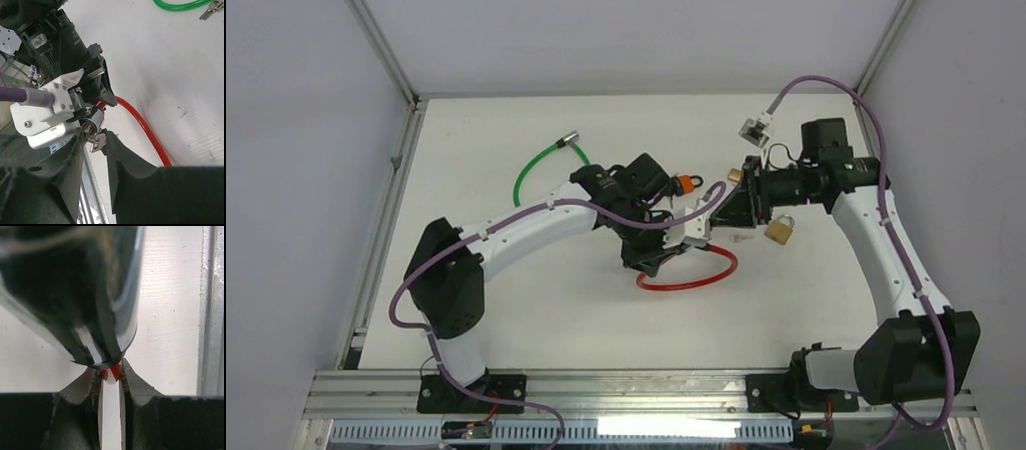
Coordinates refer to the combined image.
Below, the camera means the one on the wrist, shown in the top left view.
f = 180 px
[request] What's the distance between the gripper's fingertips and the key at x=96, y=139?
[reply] Distance from the fingertips to the key at x=96, y=139: 0.012 m.
